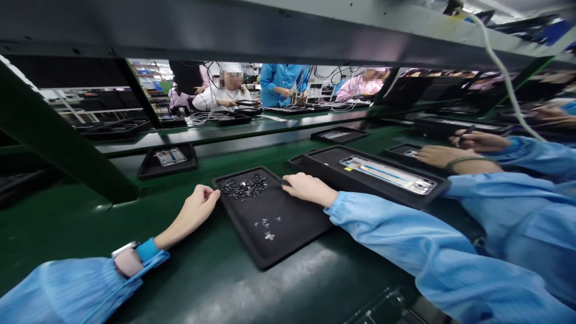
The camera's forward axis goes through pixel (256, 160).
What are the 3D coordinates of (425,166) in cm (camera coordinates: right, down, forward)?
(47.9, 2.4, 39.9)

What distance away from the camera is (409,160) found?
420 millimetres

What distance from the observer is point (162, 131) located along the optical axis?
757 mm

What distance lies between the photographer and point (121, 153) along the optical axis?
0.495 m

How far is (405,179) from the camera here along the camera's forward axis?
0.911 feet

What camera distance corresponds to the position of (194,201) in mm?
242

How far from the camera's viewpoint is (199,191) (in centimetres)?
26.5

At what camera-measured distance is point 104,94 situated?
1.526 meters

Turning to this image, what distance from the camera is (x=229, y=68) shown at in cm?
97.5

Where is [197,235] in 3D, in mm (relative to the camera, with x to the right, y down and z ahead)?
(-105, 173, 243)

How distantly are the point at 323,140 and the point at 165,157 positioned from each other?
0.621m

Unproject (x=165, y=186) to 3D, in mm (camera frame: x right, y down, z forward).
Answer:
(-225, 83, 340)

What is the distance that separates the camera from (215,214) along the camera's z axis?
0.279 m
